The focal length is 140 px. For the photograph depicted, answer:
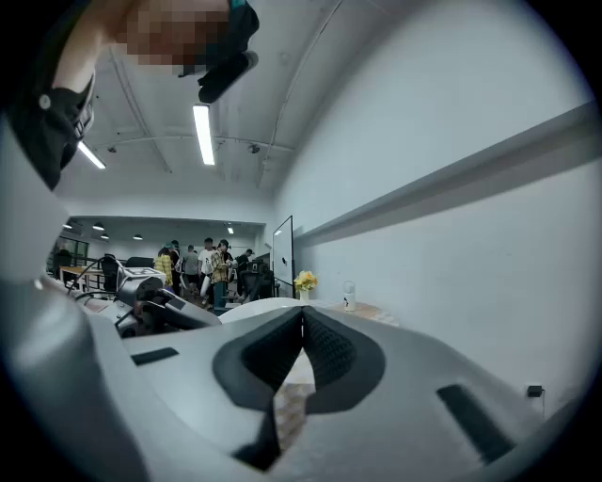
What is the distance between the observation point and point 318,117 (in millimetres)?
1535

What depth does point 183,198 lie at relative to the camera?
2770mm

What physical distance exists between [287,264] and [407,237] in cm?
144.3

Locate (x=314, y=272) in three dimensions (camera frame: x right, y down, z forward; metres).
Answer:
(0.165, 0.471, 1.841)

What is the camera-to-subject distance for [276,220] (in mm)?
3258

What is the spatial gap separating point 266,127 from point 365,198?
2002mm

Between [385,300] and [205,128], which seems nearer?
[385,300]

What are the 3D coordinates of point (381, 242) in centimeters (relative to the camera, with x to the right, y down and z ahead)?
(56.4, 3.9, 93.3)

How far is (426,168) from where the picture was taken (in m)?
0.510

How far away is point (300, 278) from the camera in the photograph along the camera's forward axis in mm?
816

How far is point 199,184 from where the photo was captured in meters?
2.951

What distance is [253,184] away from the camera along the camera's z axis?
357.2 cm

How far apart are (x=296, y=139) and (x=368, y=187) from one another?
1.871 m

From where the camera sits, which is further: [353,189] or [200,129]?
[200,129]

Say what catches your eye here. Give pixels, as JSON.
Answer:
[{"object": "plate", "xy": [248, 308]}]

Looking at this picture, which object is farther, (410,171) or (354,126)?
(354,126)

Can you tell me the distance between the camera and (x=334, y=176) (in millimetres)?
1240

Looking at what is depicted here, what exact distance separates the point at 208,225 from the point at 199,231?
336 mm
